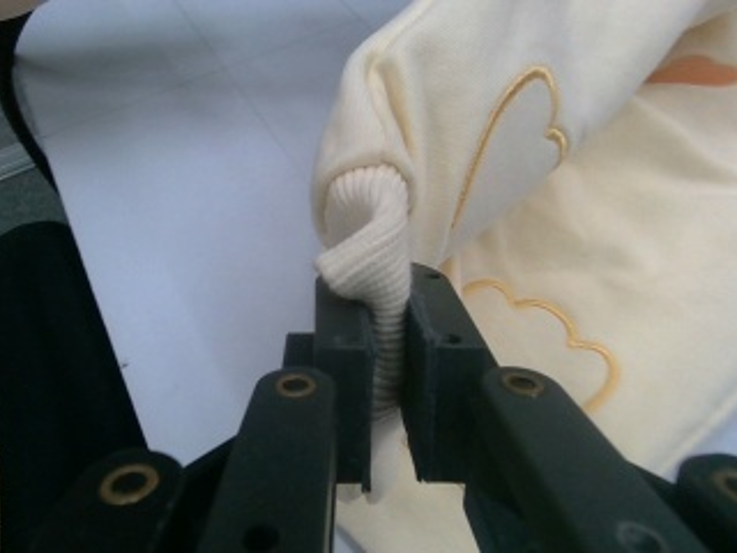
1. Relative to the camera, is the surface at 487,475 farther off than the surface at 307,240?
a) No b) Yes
a)
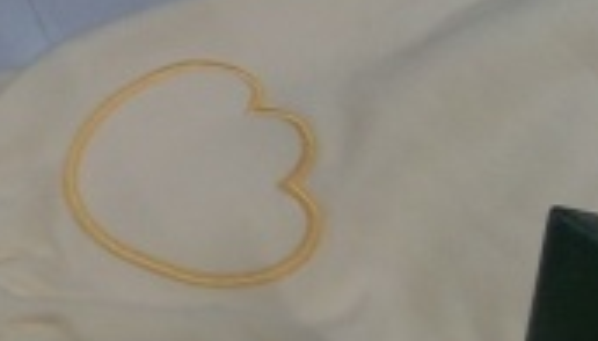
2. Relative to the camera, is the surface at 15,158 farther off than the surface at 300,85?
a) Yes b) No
b)
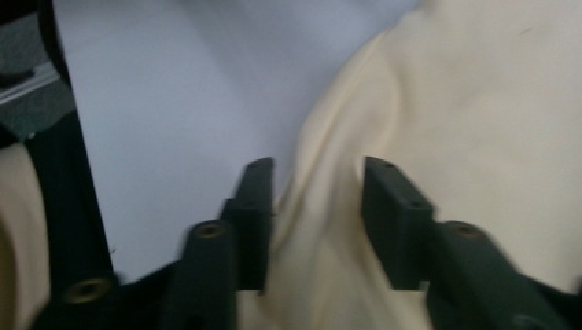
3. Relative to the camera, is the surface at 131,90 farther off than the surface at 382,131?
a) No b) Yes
b)
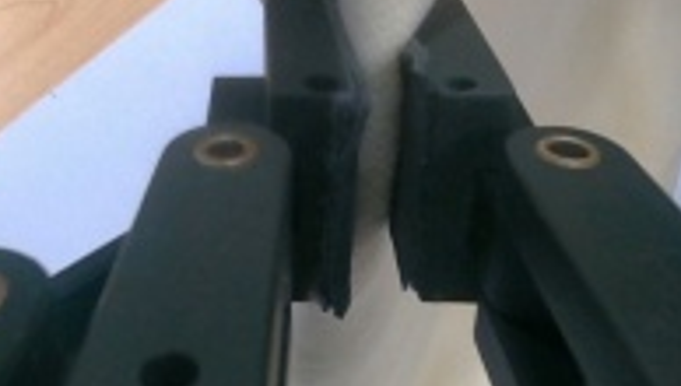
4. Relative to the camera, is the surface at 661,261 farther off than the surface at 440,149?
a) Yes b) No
b)
